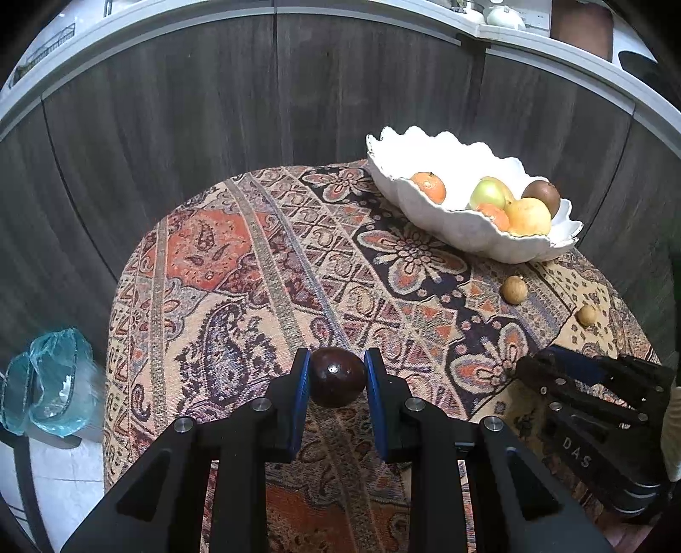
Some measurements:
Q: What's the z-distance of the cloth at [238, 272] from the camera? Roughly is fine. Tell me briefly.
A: Looks like 21 cm.
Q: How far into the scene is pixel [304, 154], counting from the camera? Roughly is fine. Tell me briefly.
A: Around 43 cm.
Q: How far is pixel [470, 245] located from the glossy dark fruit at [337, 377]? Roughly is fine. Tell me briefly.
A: Roughly 17 cm.
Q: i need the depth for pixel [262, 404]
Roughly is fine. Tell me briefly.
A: That's 8 cm.
